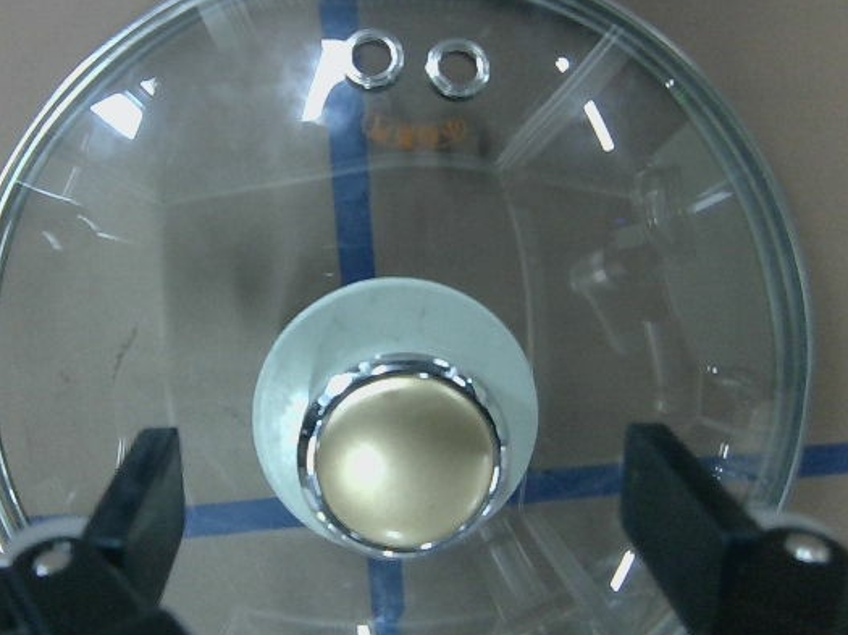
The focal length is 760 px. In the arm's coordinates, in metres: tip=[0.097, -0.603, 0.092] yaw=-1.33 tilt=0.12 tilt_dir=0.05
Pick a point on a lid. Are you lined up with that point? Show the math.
Lid: pixel (448, 125)
Spot straight below the gripper: (402, 450)
Gap right in the picture ≈ 0.018 m
Gap up in the picture ≈ 0.073 m
Picture right, in the arm's axes = (cos(yaw), sin(yaw)) = (cos(-1.33), sin(-1.33)) = (0.238, -0.971)
Picture up, in the arm's axes = (-sin(yaw), cos(yaw)) = (0.971, 0.238)
Move = gap right × picture right + gap up × picture up = 0.018 × (0.238, -0.971) + 0.073 × (0.971, 0.238) = (0.075, 0.000) m
New position = tip + move = (0.097, -0.603) + (0.075, 0.000) = (0.172, -0.603) m
Length of the move = √(0.075² + 0.000²) = 0.075 m
Lined up (within 0.02 m)? 0.075 ≥ 0.02, so no
